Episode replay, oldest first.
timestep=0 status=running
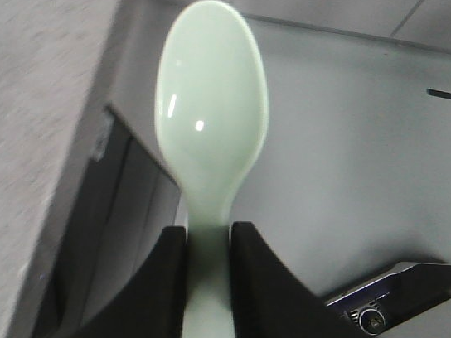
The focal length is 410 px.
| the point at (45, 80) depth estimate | 279mm |
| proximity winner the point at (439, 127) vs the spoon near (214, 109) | the spoon near (214, 109) |
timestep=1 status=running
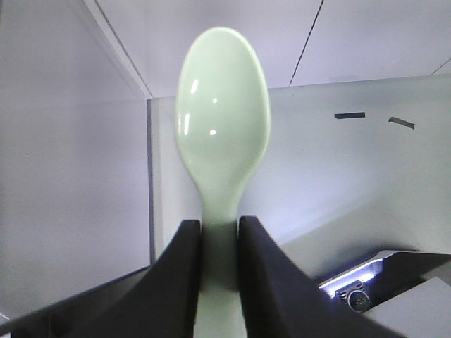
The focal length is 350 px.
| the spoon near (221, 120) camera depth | 111mm |
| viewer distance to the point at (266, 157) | 1226mm |
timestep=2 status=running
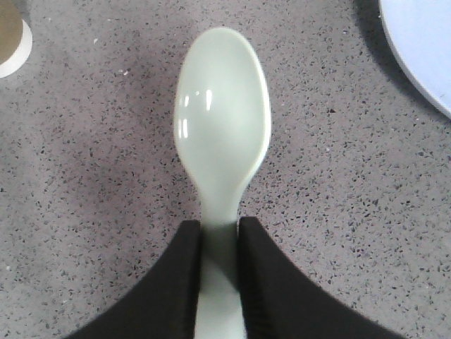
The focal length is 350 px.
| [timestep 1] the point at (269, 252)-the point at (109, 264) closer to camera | the point at (269, 252) |
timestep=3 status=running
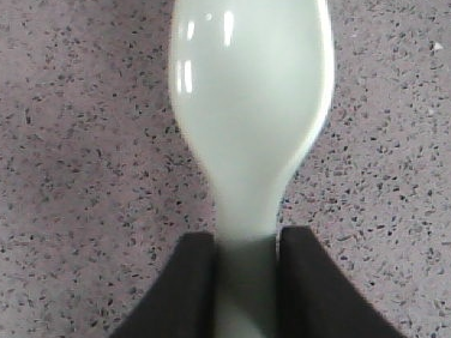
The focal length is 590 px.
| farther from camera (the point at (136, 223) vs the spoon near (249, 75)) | the point at (136, 223) |
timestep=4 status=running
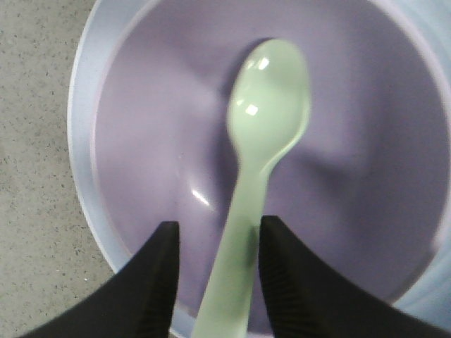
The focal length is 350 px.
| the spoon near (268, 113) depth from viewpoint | 150mm |
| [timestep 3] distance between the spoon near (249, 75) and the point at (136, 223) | 143mm |
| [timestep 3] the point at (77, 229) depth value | 247mm |
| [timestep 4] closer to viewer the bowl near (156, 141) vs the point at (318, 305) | the point at (318, 305) |
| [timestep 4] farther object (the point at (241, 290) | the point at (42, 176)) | the point at (42, 176) |
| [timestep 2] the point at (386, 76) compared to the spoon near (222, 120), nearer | the spoon near (222, 120) |
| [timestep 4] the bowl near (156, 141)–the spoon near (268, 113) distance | 53mm |
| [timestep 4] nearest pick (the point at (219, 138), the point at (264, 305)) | the point at (264, 305) |
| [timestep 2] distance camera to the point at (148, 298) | 72mm |
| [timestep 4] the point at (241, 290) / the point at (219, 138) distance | 83mm |
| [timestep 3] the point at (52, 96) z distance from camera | 258mm |
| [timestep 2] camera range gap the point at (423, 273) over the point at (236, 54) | 107mm |
